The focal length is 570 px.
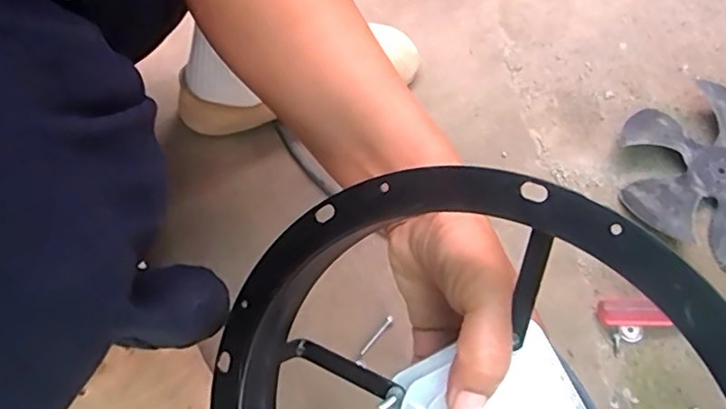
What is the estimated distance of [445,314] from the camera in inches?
11.91

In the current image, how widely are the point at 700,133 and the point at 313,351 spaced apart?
1.477 feet

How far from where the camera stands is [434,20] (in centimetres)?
64.9

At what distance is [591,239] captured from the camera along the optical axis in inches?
7.62

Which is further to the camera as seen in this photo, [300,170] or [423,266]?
[300,170]

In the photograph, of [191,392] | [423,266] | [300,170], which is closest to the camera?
[423,266]

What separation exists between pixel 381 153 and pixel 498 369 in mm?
126

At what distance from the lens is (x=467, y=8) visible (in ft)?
2.151

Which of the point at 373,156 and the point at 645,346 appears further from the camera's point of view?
the point at 645,346

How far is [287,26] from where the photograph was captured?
307 mm

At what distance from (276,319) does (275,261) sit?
0.040m

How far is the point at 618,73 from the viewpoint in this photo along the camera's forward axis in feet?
1.921

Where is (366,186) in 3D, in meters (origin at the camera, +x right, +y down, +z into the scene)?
(0.002, -0.008, 0.238)

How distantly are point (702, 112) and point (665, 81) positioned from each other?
0.174ft

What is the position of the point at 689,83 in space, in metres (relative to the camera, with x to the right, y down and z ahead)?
(0.347, -0.128, 0.561)

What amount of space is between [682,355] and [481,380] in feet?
0.989

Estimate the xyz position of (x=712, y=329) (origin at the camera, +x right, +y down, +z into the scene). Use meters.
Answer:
(0.111, 0.040, 0.172)

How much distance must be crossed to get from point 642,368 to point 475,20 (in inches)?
16.26

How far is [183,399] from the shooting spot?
1.446 feet

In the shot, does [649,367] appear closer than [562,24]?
Yes

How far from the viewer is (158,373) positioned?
17.66 inches

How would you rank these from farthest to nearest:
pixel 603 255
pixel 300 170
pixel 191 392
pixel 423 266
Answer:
pixel 300 170
pixel 191 392
pixel 423 266
pixel 603 255

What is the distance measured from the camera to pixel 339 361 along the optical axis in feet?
0.985
